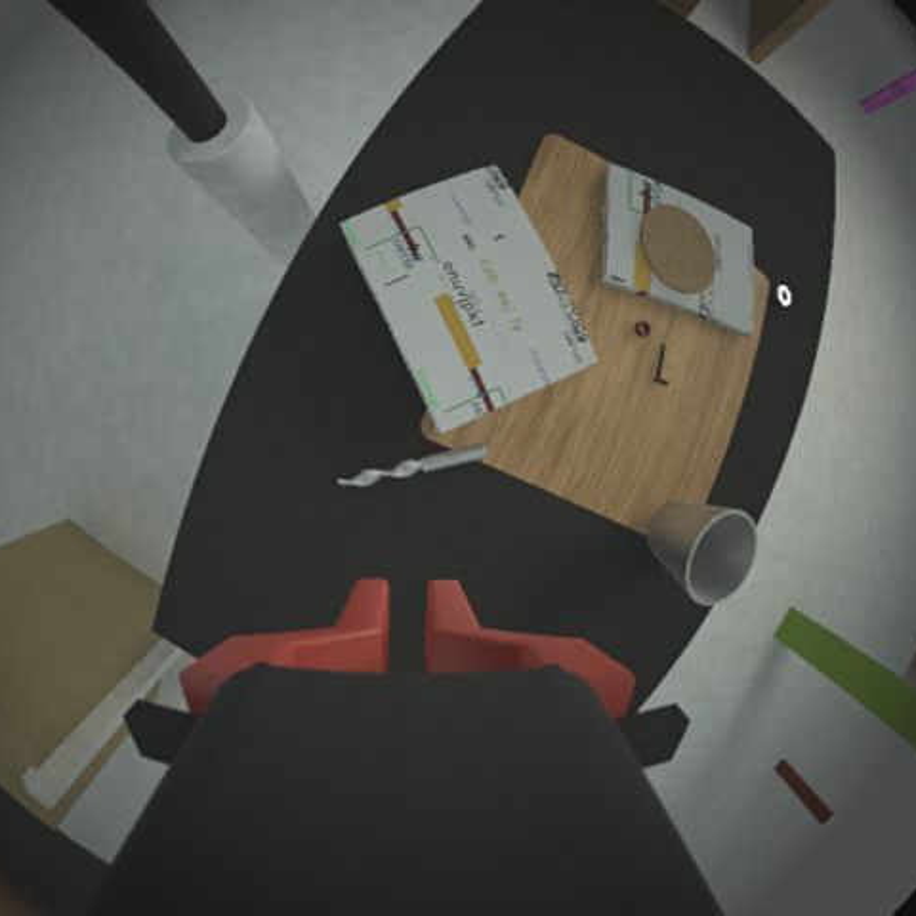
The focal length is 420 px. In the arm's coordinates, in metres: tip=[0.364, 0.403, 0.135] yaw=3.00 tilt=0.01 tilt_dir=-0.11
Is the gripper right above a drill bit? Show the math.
Drill bit: pixel (420, 464)
Where the gripper would land: (411, 467)
Offset right in the image: about 0.008 m
Offset up in the image: about 0.003 m
Image right, in the arm's axes = (cos(yaw), sin(yaw)) = (cos(3.00), sin(3.00)) = (-0.990, 0.141)
Image up, in the arm's axes = (-sin(yaw), cos(yaw)) = (-0.141, -0.990)
Move = offset right * image right + offset up * image up = 0.008 * (-0.990, 0.141) + 0.003 * (-0.141, -0.990) = (-0.008, -0.002) m
Target = tip + move = (0.364, 0.403) + (-0.008, -0.002) = (0.356, 0.401) m
Distance to move = sqrt((-0.008)^2 + (-0.002)^2) = 0.008 m
Lined up (within 0.02 m)? 0.008 < 0.02, so yes
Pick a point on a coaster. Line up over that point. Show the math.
Coaster: pixel (678, 249)
Where the gripper would land: (411, 467)
Offset right in the image: about 0.232 m
Offset up in the image: about 0.195 m
Image right, in the arm's axes = (cos(yaw), sin(yaw)) = (cos(3.00), sin(3.00)) = (-0.990, 0.141)
Image up, in the arm's axes = (-sin(yaw), cos(yaw)) = (-0.141, -0.990)
Move = offset right * image right + offset up * image up = 0.232 * (-0.990, 0.141) + 0.195 * (-0.141, -0.990) = (-0.257, -0.160) m
Target = tip + move = (0.364, 0.403) + (-0.257, -0.160) = (0.107, 0.243) m
Distance to move = sqrt((-0.257)^2 + (-0.160)^2) = 0.303 m
Lined up before moving (within 0.02 m)? 0.303 >= 0.02, so no
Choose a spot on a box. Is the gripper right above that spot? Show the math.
Box: pixel (468, 294)
Where the gripper would land: (411, 467)
Offset right in the image: about 0.036 m
Offset up in the image: about 0.119 m
Image right, in the arm's axes = (cos(yaw), sin(yaw)) = (cos(3.00), sin(3.00)) = (-0.990, 0.141)
Image up, in the arm's axes = (-sin(yaw), cos(yaw)) = (-0.141, -0.990)
Move = offset right * image right + offset up * image up = 0.036 * (-0.990, 0.141) + 0.119 * (-0.141, -0.990) = (-0.052, -0.113) m
Target = tip + move = (0.364, 0.403) + (-0.052, -0.113) = (0.312, 0.290) m
Distance to move = sqrt((-0.052)^2 + (-0.113)^2) = 0.124 m
Lined up (within 0.02 m)? 0.124 >= 0.02, so no
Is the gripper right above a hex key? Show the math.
Hex key: pixel (659, 369)
Where the gripper would land: (411, 467)
Offset right in the image: about 0.210 m
Offset up in the image: about 0.085 m
Image right, in the arm's axes = (cos(yaw), sin(yaw)) = (cos(3.00), sin(3.00)) = (-0.990, 0.141)
Image up, in the arm's axes = (-sin(yaw), cos(yaw)) = (-0.141, -0.990)
Move = offset right * image right + offset up * image up = 0.210 * (-0.990, 0.141) + 0.085 * (-0.141, -0.990) = (-0.220, -0.055) m
Target = tip + move = (0.364, 0.403) + (-0.220, -0.055) = (0.144, 0.348) m
Distance to move = sqrt((-0.220)^2 + (-0.055)^2) = 0.227 m
Lined up (within 0.02 m)? 0.227 >= 0.02, so no
